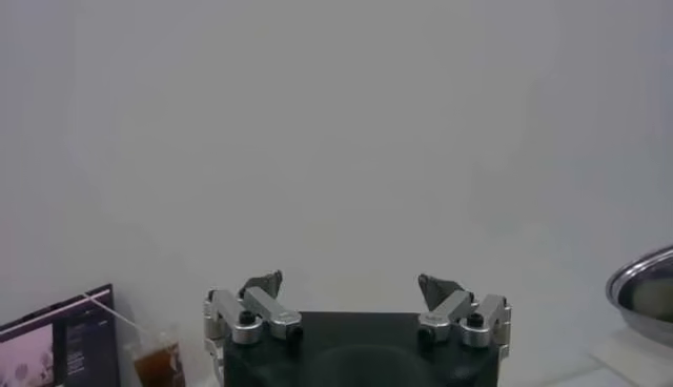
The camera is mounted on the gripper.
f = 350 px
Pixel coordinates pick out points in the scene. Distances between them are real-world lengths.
Q: Distance between pixel (x=565, y=269) and pixel (x=380, y=186) please
A: 357mm.
Q: Which is at a greater distance from the camera, pixel (x=503, y=45) or pixel (x=86, y=228)?
A: Pixel (x=86, y=228).
Q: What depth would a depth sensor at the camera report for pixel (x=565, y=269)?
A: 607mm.
